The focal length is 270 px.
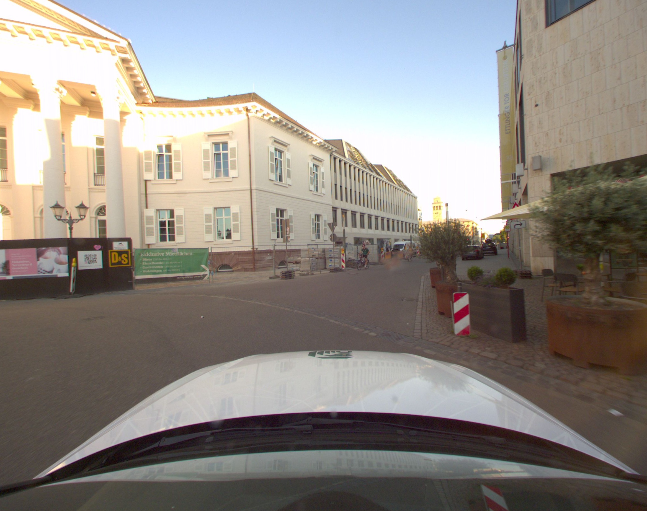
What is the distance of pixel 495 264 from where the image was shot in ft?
62.5

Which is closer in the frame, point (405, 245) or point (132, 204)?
point (132, 204)

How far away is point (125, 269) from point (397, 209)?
151 feet

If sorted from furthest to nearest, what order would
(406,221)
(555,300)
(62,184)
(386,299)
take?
(406,221)
(62,184)
(386,299)
(555,300)

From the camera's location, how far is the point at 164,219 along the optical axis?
21.8 meters

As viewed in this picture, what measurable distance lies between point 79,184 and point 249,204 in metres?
11.7

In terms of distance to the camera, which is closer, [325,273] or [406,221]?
[325,273]

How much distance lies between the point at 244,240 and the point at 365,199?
22933mm

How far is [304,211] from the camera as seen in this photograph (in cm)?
2637

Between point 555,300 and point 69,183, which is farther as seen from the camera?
point 69,183

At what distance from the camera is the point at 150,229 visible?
2135 cm

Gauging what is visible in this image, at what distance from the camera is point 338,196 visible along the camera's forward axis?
108ft

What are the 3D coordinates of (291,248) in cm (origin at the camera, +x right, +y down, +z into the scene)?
(-290, -67, 2471)

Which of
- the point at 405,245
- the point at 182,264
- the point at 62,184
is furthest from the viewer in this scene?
the point at 405,245

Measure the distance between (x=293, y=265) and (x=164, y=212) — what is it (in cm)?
1135

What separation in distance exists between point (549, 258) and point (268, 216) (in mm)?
18253

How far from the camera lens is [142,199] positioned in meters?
21.3

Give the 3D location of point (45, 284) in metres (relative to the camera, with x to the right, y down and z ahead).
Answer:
(-11.92, 1.21, 11.69)

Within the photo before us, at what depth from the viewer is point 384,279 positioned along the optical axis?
526 inches

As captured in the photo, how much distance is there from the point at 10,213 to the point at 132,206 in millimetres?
9590

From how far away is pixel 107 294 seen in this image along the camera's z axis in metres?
12.3

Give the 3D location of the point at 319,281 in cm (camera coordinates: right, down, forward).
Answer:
(-18, 124, 1312)

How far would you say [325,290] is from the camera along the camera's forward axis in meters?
10.4
